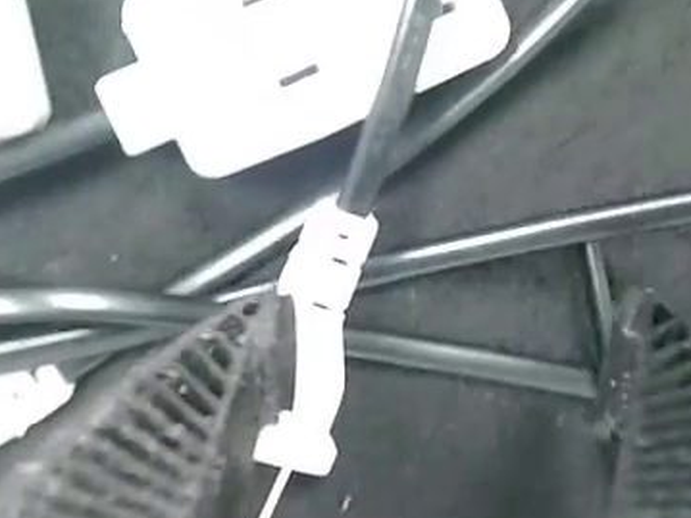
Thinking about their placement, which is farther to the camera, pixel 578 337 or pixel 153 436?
pixel 578 337

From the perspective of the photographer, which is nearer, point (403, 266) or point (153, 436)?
point (153, 436)

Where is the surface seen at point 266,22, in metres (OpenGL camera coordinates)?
(-0.011, 0.033, -0.121)

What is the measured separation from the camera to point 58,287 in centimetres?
13.2

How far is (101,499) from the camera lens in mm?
91

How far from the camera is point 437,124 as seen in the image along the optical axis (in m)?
0.136

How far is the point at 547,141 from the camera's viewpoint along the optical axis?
0.141 metres

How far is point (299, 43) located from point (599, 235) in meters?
0.058

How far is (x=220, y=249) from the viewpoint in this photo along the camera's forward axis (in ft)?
0.446

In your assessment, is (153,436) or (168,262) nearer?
(153,436)

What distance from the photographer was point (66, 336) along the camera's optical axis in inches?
5.25

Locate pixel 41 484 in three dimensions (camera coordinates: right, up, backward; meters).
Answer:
(-0.031, -0.023, -0.091)

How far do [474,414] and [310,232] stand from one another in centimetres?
4.1

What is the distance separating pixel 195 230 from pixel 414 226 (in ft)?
0.113

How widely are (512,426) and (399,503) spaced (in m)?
0.022

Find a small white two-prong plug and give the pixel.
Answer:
(305, 366)

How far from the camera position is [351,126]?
0.137m

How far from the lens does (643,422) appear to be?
0.100m
